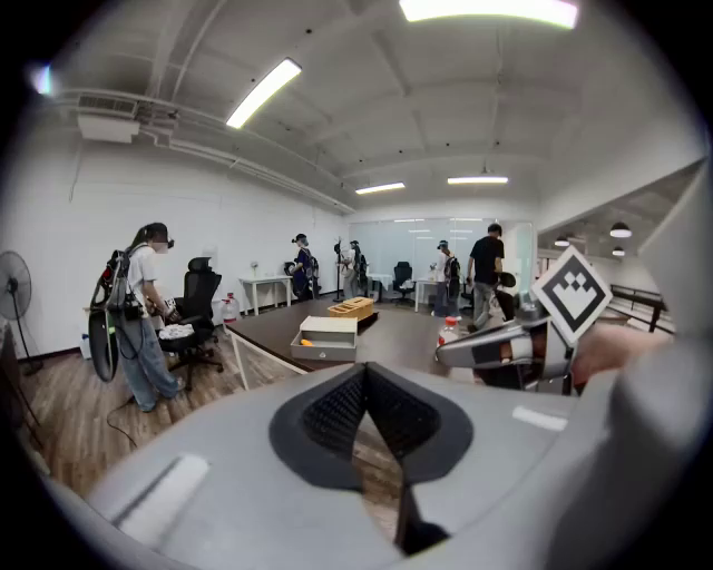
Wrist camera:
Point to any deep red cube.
This photo doesn't show any deep red cube.
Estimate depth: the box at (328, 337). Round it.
2 feet.
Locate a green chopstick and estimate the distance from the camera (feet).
The camera can't see the green chopstick from here.
